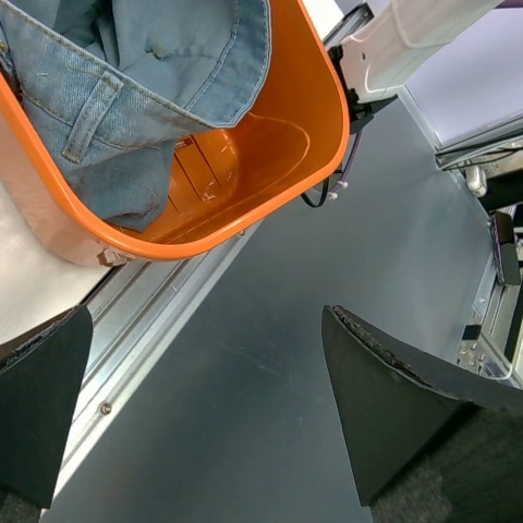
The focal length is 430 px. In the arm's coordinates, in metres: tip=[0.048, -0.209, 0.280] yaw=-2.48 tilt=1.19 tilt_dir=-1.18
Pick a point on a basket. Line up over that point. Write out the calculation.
Basket: pixel (312, 65)
Going straight down, the gripper lands at: (46, 341)
Error right in the picture ~ 0.172 m
Error up in the picture ~ 0.247 m
Picture right, in the arm's axes = (cos(yaw), sin(yaw)) = (cos(-2.48), sin(-2.48)) = (-0.789, -0.614)
Picture up, in the arm's axes = (-sin(yaw), cos(yaw)) = (0.614, -0.789)
Move = error right * picture right + error up * picture up = 0.172 * (-0.789, -0.614) + 0.247 * (0.614, -0.789) = (0.016, -0.300) m
Target = tip + move = (0.048, -0.209) + (0.016, -0.300) = (0.064, -0.509) m
Length of the move = sqrt(0.016**2 + (-0.300)**2) = 0.300 m
Already lined up (within 0.02 m)? 0.300 >= 0.02, so no
